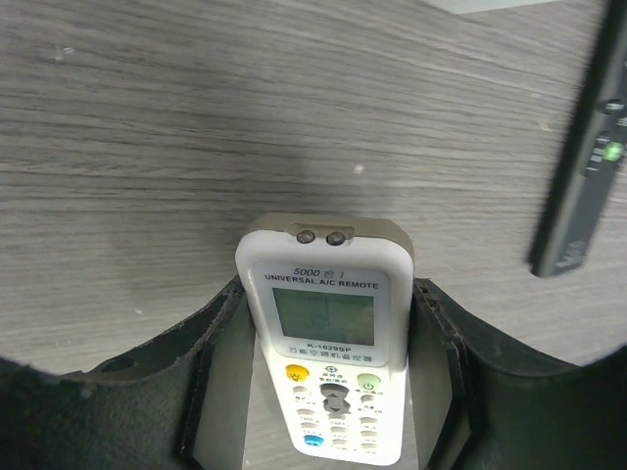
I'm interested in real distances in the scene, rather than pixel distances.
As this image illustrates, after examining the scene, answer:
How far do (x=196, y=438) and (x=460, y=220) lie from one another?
149 mm

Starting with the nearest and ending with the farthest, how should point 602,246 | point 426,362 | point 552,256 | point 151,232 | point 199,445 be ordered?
1. point 199,445
2. point 426,362
3. point 151,232
4. point 552,256
5. point 602,246

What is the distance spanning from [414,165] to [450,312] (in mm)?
76

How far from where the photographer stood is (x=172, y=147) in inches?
4.98

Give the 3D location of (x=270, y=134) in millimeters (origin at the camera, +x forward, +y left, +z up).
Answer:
(136, 13, 32)

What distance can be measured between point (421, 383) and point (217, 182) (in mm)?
87

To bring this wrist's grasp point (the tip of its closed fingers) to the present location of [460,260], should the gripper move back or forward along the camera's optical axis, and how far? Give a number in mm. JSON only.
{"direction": "forward", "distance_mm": 55}

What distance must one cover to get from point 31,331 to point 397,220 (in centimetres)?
13.3

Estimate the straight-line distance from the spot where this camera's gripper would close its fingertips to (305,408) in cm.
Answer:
4.7

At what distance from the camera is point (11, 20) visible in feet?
0.33

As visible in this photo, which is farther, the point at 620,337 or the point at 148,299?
the point at 620,337

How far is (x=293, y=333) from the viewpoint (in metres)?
0.13

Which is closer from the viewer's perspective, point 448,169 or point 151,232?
point 151,232

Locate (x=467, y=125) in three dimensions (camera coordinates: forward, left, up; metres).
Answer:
(0.166, -0.063, 0.044)

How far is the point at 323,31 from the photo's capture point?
0.417 feet

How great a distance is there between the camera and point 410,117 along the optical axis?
0.503 feet

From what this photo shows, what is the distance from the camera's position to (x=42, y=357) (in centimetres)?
14.2

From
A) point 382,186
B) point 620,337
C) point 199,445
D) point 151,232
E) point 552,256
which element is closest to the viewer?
point 199,445

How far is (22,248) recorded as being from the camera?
12.4 centimetres

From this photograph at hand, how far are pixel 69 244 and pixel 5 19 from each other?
58 mm

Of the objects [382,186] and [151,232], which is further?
[382,186]

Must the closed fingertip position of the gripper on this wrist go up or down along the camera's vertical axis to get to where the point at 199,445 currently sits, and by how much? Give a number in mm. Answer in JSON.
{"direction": "down", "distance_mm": 21}

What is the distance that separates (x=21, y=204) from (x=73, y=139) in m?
0.02

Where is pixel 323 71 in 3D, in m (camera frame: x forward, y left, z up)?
(0.133, -0.004, 0.051)

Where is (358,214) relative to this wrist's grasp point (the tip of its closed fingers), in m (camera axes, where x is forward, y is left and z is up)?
(0.017, -0.009, 0.027)

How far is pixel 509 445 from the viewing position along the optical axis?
0.06m

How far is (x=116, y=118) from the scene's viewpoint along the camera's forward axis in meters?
0.12
